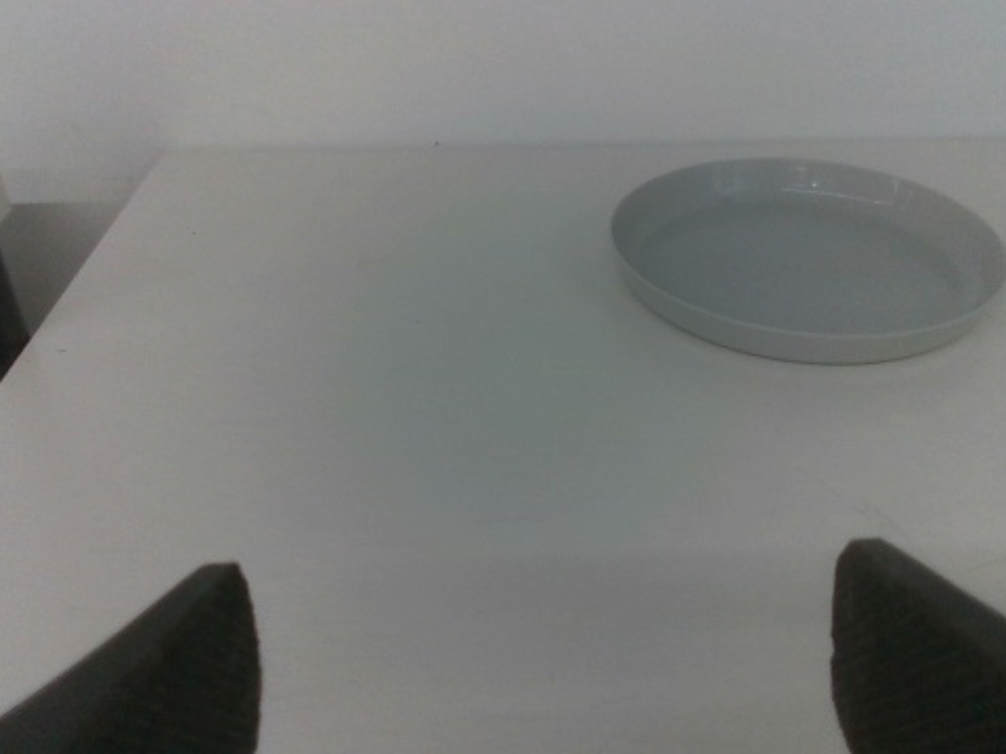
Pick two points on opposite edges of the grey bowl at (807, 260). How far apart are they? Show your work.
True size ≈ 18.2 cm
Edge pixels: (614, 239), (999, 284)
Size in the image = √((999 − 614)² + (284 − 239)²) = 388 px
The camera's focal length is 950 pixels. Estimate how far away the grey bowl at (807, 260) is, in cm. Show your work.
Distance from the camera = focal length × true size / size in the image = 950 × 18.2 / 388 = 44.6 cm
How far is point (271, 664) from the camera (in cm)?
28.0
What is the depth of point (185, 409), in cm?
38.6
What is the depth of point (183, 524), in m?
0.330
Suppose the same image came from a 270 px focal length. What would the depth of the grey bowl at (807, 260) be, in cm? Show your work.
Distance from the camera = focal length × true size / size in the image = 270 × 18.2 / 388 = 12.7 cm
